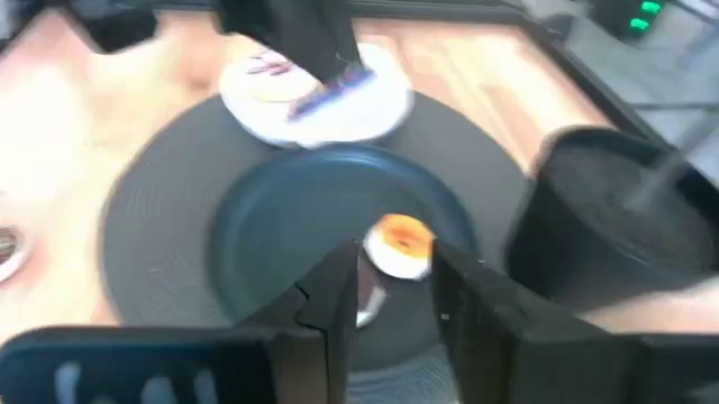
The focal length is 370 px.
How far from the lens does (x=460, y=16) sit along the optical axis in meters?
0.60

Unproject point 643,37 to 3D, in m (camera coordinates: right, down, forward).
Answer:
(2.356, -1.368, 2.985)

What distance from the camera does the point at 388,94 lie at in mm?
400

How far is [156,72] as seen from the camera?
0.42m

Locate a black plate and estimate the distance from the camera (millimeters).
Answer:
(271, 213), 290 millimeters

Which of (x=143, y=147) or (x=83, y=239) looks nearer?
(x=83, y=239)

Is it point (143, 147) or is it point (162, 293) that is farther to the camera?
point (143, 147)

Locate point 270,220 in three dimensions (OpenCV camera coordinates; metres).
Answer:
(-0.070, 0.014, 0.286)

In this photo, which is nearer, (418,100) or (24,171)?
(24,171)

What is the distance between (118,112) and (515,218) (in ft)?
1.31

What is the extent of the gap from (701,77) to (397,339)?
145.46 inches

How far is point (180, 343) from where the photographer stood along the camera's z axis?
0.04 metres

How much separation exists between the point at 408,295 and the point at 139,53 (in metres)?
0.43

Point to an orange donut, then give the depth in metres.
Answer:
(403, 240), 0.264 metres

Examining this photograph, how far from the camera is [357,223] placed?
29.6cm

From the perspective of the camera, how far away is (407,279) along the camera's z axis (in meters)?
0.27

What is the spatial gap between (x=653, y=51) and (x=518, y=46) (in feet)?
11.04

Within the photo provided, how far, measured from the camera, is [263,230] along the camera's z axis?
0.28 meters

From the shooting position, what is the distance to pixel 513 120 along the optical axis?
0.43 meters
